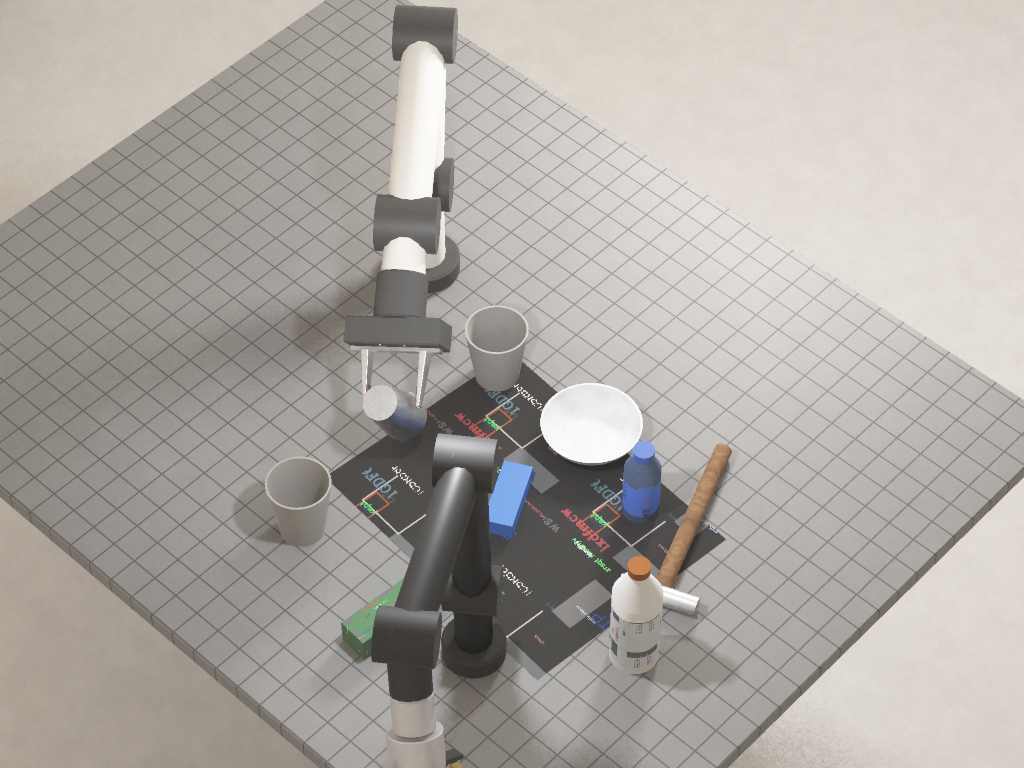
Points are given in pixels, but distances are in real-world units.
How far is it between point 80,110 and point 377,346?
6.077 ft

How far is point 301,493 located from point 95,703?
2.943 ft

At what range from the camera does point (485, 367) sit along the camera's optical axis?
368.2 cm

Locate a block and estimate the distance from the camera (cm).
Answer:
[509, 497], 357.6 cm

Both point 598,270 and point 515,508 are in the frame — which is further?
point 598,270

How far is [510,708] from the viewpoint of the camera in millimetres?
3389

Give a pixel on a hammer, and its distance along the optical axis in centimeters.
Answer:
[689,533], 354.0 centimeters

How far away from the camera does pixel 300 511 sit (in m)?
3.47

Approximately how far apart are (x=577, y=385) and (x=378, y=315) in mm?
344

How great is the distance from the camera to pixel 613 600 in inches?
131.13

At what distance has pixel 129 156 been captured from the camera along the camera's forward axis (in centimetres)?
403.4

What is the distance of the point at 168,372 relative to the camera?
3755mm

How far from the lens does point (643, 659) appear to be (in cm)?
339.9

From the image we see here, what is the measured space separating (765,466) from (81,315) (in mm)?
1035

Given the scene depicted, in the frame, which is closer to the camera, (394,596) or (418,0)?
(394,596)

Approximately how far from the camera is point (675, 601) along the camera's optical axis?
3469 millimetres

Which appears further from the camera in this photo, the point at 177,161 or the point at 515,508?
the point at 177,161

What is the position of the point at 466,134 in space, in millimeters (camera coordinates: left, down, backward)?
(72, -393, -4064)

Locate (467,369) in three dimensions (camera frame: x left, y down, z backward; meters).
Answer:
(0.065, -0.021, -3.758)
